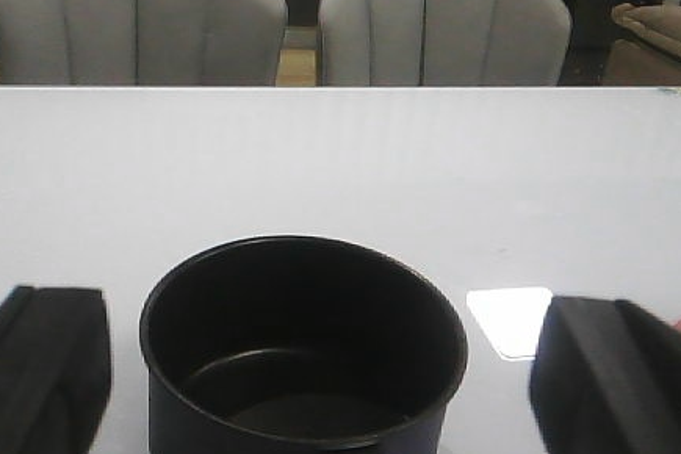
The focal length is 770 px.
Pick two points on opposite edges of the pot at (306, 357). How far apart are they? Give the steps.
Real span ≈ 14.5 cm
Opposite edges: (148, 404), (444, 406)
Span in the image = √((444 - 148)² + (406 - 404)²) = 296 px
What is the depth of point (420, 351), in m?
0.441
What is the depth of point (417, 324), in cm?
44.3
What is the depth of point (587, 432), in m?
0.090
